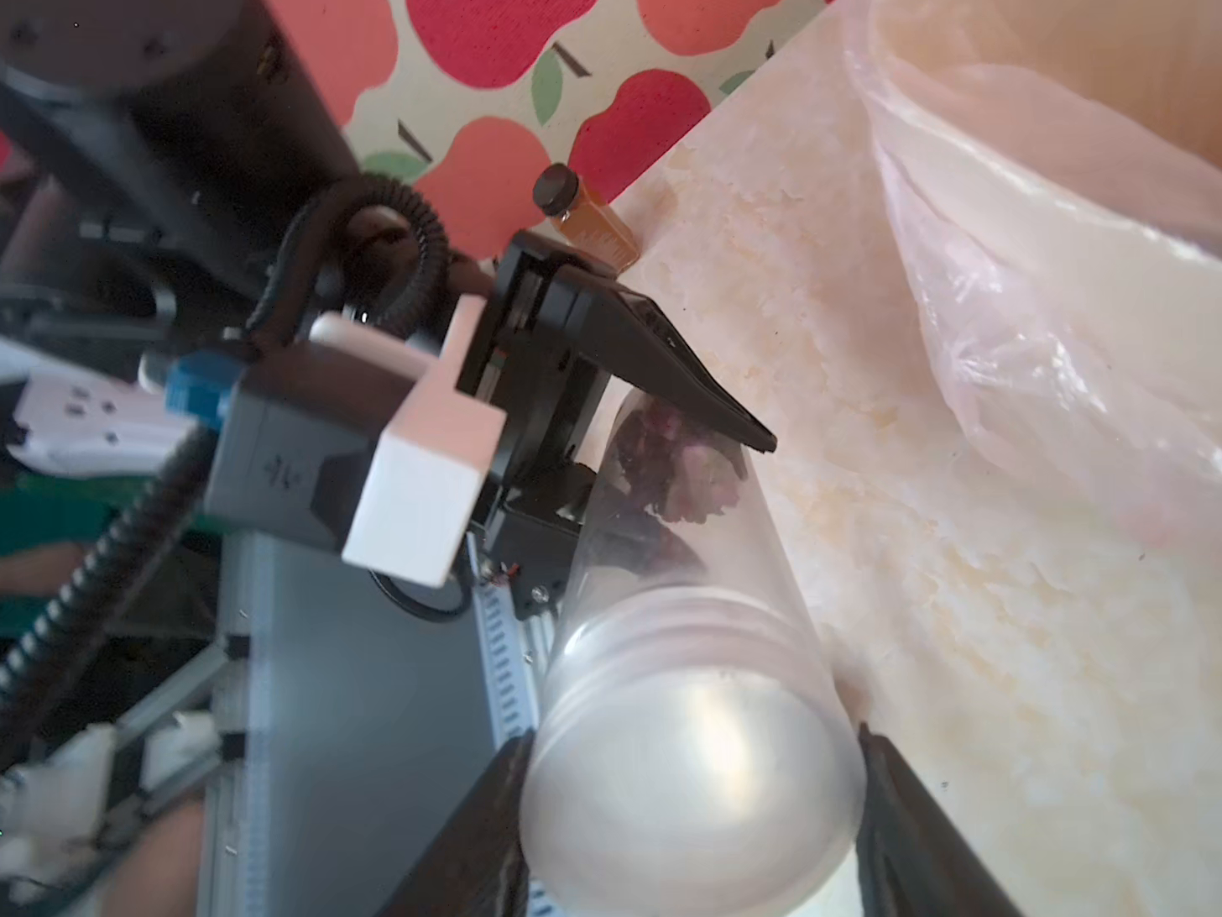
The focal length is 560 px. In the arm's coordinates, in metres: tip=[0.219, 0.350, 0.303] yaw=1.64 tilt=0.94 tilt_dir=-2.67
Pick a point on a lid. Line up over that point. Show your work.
Lid: pixel (692, 784)
Spot straight below the gripper: (926, 717)
Error right in the picture ≈ 0.005 m (as if seen from straight overhead; perspective puts the point's pixel left of the landing spot)
Error up in the picture ≈ 0.001 m
Picture right, in the arm's axes = (cos(yaw), sin(yaw)) = (cos(1.64), sin(1.64)) = (-0.069, 0.998)
Picture up, in the arm's axes = (-sin(yaw), cos(yaw)) = (-0.998, -0.069)
Move = error right × picture right + error up × picture up = 0.005 × (-0.069, 0.998) + 0.001 × (-0.998, -0.069) = (-0.001, 0.005) m
Goal = tip + move = (0.219, 0.350) + (-0.001, 0.005) = (0.218, 0.355) m
Distance to move = √((-0.001)² + 0.005²) = 0.005 m
Lined up to begin with (within 0.02 m)? 0.005 < 0.02, so yes
